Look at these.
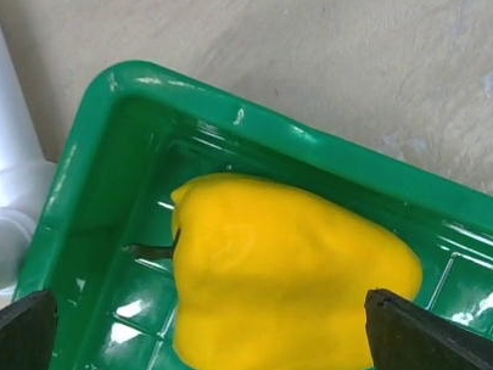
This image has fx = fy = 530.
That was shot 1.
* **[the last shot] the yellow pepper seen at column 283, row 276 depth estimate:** 16.1 cm
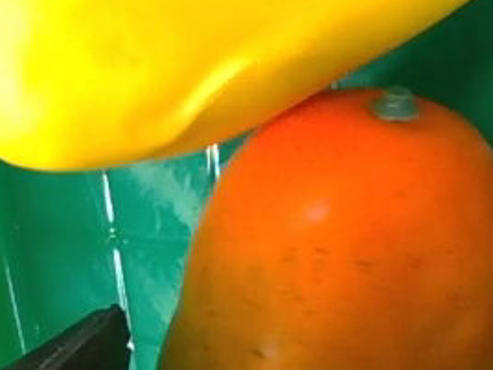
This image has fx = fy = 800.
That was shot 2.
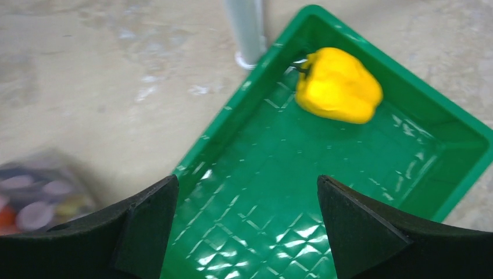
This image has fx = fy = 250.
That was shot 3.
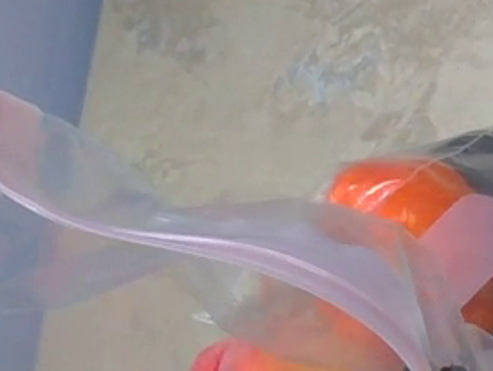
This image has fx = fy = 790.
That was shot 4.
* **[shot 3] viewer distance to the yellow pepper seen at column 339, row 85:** 25.3 cm
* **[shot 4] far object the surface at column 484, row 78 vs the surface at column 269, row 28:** The surface at column 269, row 28
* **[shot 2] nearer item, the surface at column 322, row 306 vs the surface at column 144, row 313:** The surface at column 322, row 306
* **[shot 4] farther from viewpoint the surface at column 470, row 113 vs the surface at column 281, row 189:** The surface at column 281, row 189
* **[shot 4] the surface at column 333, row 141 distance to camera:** 45.3 cm
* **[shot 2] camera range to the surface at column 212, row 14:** 9.7 cm
